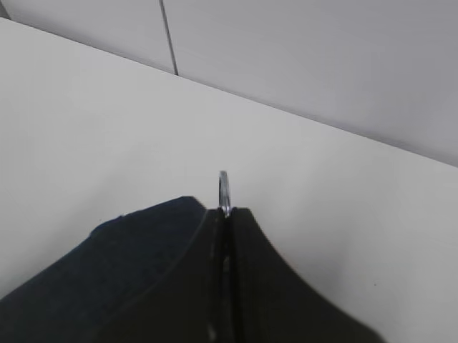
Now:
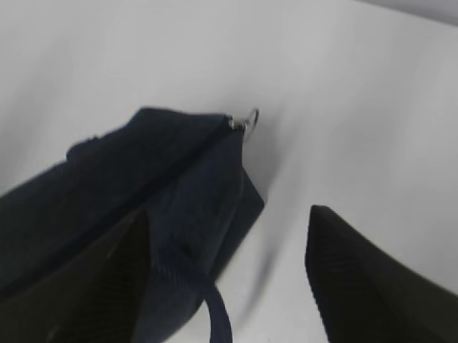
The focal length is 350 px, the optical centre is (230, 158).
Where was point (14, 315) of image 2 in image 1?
on the gripper
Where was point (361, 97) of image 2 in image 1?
[402, 246]
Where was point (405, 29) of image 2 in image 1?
[433, 182]
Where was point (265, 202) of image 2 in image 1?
out of view
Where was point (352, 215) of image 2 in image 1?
out of view
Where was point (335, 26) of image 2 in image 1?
[364, 173]
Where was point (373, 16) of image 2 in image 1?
[399, 167]
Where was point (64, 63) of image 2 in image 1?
[82, 185]
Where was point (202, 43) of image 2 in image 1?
[231, 177]
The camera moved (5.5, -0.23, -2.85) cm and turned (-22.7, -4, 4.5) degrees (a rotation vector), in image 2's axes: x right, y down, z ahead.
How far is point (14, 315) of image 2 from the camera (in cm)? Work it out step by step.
Match in image 1: it moves with the camera, so can't triangulate
Estimated depth ≈ 6.3 cm
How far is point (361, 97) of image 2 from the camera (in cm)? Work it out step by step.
Match in image 1: (402, 246)
Lens distortion: small
Corrected for the turn = (402, 246) rotated by (22.7, 4, -4.5) degrees = (432, 91)
Shift in x = 432 - 361 = 71 px
Pixels from centre = 432 - 230 = 202 px
Depth = (focal length * move right - pixels from centre * move ahead) / shift = (350 * 5.5 - 202 * (-2.85)) / 71 = (1925 - (-575.7)) / 71 = 2500.7 / 71 = 35.2 cm
